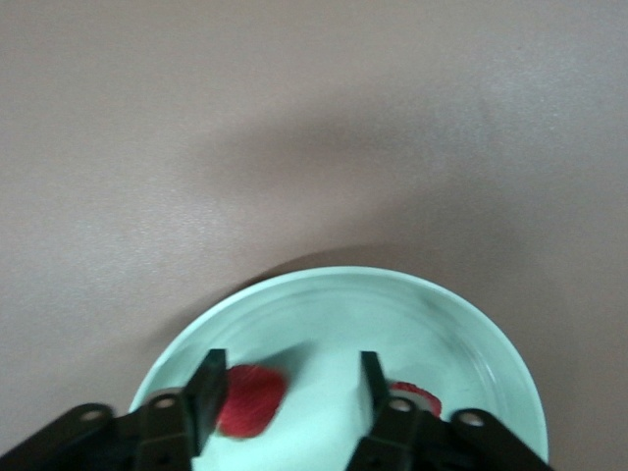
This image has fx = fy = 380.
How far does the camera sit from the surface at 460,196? 0.19 metres
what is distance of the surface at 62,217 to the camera 0.18 metres
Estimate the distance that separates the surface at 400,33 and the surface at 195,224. 0.13 metres
